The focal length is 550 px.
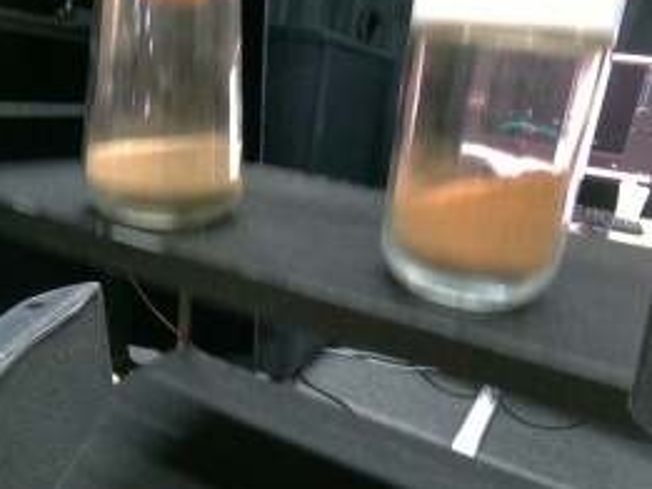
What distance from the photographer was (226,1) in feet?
0.637

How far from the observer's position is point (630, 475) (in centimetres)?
59.0

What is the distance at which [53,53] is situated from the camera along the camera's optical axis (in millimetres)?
1213

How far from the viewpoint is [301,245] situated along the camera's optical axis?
204 millimetres

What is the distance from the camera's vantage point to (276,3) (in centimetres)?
216.5

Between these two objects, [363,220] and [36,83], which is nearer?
[363,220]

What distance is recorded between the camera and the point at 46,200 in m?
0.222

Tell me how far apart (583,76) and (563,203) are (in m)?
0.035

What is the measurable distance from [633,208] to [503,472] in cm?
149.5

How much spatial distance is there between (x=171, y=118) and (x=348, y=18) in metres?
2.043

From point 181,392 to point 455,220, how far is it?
0.252 metres

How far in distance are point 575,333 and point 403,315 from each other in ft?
0.166

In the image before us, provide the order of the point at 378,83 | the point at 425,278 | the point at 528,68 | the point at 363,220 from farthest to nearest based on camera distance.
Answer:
the point at 378,83
the point at 363,220
the point at 425,278
the point at 528,68

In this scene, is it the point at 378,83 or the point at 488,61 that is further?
the point at 378,83

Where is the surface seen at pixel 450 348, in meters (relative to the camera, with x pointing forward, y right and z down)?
(0.148, 0.034, 0.028)

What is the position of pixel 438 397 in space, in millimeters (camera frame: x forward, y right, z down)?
(699, 146, 200)

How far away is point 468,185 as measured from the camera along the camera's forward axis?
0.151 meters

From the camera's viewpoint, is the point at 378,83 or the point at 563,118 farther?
the point at 378,83

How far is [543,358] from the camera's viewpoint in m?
0.139

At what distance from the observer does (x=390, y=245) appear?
17.2 cm

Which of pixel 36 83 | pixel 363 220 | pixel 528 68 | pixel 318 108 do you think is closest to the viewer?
pixel 528 68

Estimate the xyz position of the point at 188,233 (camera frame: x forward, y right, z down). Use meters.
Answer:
(0.204, -0.052, -0.004)

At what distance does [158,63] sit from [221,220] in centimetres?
6.6
